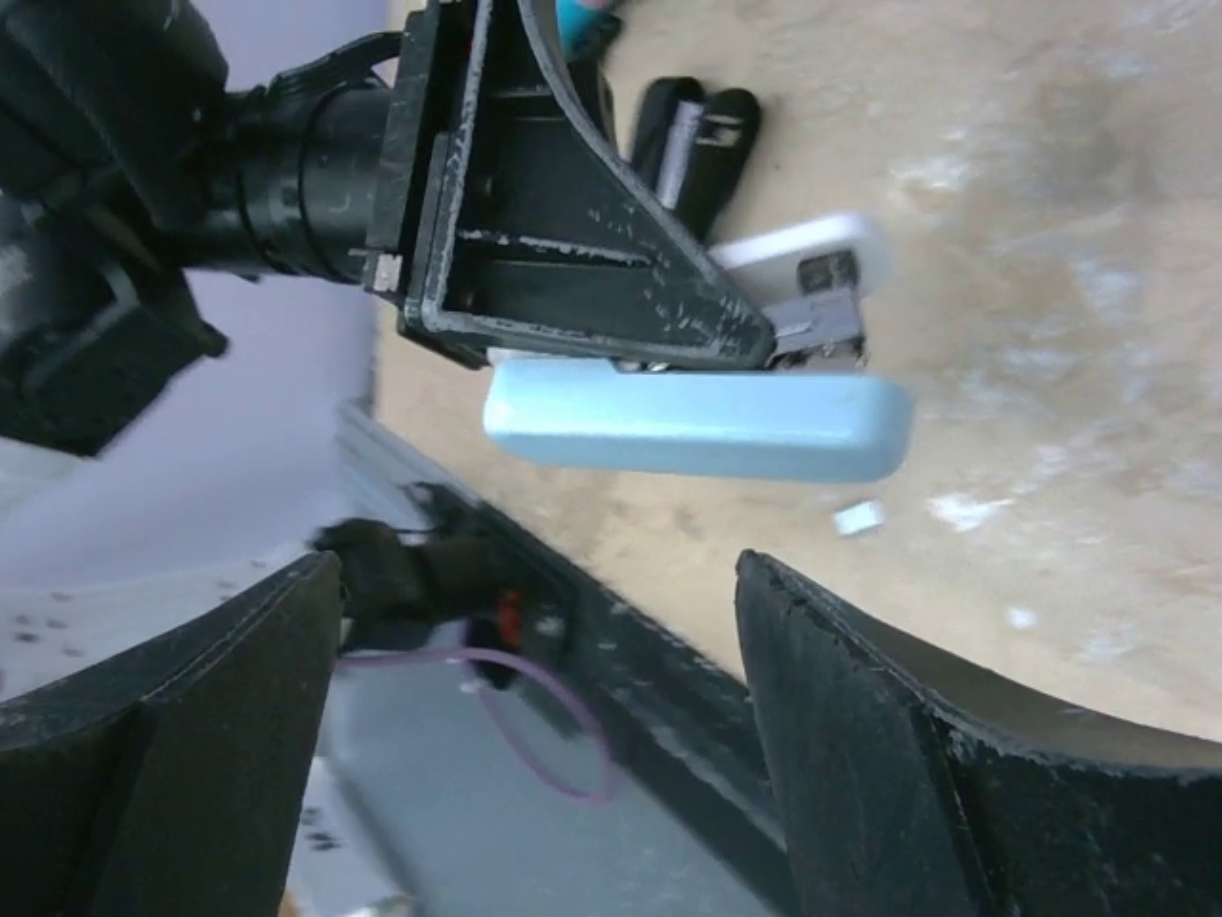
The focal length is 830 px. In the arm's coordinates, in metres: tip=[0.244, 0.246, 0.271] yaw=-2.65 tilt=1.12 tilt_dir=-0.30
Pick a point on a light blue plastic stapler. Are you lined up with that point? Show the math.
Light blue plastic stapler: at (699, 425)
Going straight down, the gripper lands at: (1129, 496)
Offset right in the image ≈ -0.016 m
Offset up in the image ≈ 0.031 m
Image right, in the arm's axes = (cos(yaw), sin(yaw)) = (cos(-2.65), sin(-2.65)) = (-0.882, -0.472)
Image up, in the arm's axes = (-sin(yaw), cos(yaw)) = (0.472, -0.882)
Move = offset right × image right + offset up × image up = -0.016 × (-0.882, -0.472) + 0.031 × (0.472, -0.882) = (0.029, -0.020) m
Goal = tip + move = (0.244, 0.246) + (0.029, -0.020) = (0.273, 0.226) m
Length of the move = √(0.029² + (-0.020)²) = 0.035 m
Lined up (within 0.02 m)? 0.035 ≥ 0.02, so no
